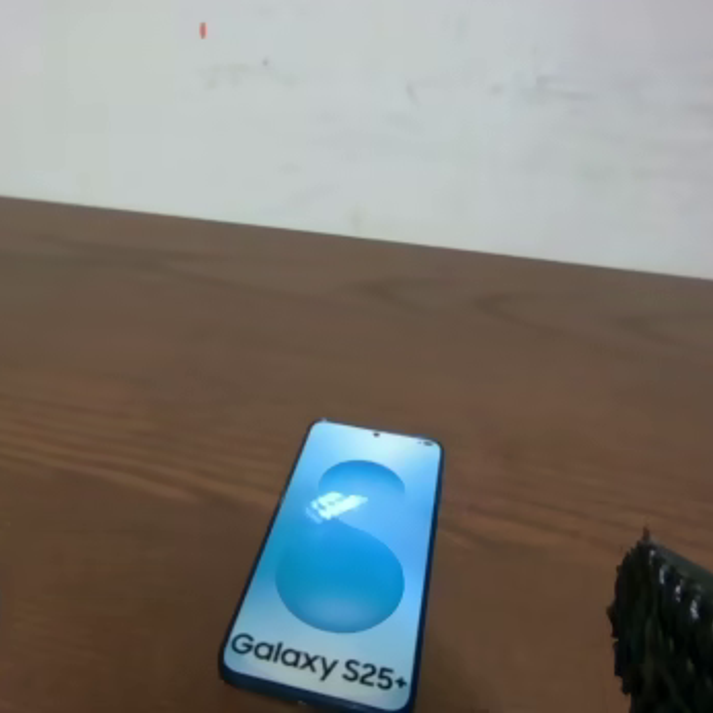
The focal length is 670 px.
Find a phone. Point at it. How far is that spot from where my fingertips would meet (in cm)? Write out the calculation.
Where the fingertips would meet: pixel (305, 580), depth ≈ 9.5 cm
Phone: pixel (321, 640), depth ≈ 26.1 cm
Ahead = object depth − fingertip depth = 26.1 − 9.5 = 16.6 cm
Right of the fingertips ≈ 0.5 cm
Down from the fingertips ≈ 8.2 cm
Total distance = √(ahead² + right² + down²) = √(16.6² + 0.5² + 8.2²) = 18.5 cm
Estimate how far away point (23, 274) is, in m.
0.520
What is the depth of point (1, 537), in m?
0.304
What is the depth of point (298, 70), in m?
0.549
